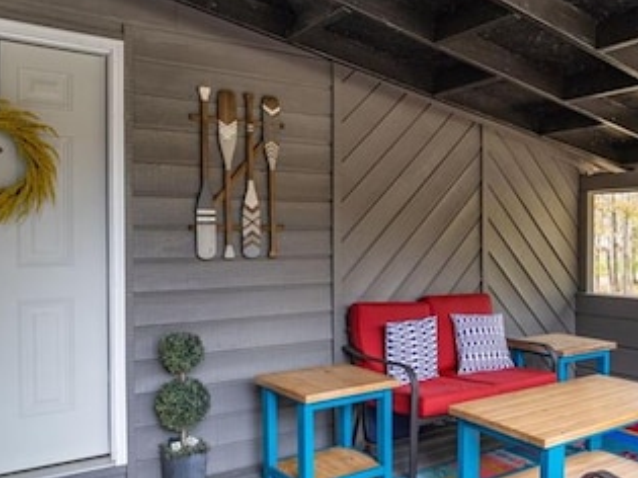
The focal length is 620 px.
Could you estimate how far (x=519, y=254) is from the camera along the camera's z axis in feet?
16.0

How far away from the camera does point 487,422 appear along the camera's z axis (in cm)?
273

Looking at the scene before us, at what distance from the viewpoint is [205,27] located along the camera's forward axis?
371cm

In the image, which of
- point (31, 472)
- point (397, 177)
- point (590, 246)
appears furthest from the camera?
point (590, 246)

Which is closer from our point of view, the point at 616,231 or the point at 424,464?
the point at 424,464

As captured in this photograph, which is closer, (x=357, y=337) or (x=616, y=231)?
(x=357, y=337)

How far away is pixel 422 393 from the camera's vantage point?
3.50 metres

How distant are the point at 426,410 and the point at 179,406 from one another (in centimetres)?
129

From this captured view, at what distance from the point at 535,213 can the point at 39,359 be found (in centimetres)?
362

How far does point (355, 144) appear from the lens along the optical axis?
4.12 metres

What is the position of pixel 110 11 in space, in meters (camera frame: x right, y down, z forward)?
(-1.02, -1.16, 3.50)

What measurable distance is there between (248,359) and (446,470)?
132 centimetres

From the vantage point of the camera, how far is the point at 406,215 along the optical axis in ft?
14.2

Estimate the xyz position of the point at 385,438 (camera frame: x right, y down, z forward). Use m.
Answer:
(0.38, 1.09, 3.39)

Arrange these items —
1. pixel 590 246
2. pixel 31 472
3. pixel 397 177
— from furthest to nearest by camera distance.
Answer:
pixel 590 246 → pixel 397 177 → pixel 31 472

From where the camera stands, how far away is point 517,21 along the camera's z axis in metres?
2.96

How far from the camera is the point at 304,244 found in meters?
3.94

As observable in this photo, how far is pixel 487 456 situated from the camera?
374cm

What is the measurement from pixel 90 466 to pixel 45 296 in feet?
2.90

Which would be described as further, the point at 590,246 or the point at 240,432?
the point at 590,246

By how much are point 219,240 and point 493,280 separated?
85.5 inches

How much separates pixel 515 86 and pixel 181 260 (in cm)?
232

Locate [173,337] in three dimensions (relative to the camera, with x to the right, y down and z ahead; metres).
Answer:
(-0.73, 0.52, 3.49)
